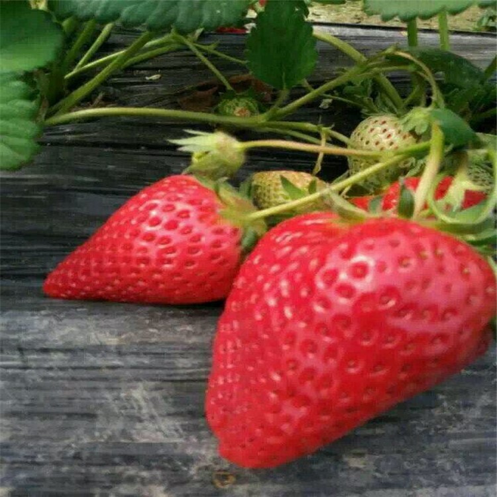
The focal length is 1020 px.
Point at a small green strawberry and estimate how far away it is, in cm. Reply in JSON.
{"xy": [284, 189], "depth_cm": 29.9}
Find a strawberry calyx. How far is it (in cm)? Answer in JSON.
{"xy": [236, 211], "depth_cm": 29.1}
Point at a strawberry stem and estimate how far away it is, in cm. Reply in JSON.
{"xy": [309, 148], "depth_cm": 29.2}
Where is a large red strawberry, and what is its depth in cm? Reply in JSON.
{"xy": [156, 249], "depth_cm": 28.7}
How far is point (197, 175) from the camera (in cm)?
30.2
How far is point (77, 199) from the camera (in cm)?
34.5
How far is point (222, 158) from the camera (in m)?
0.301
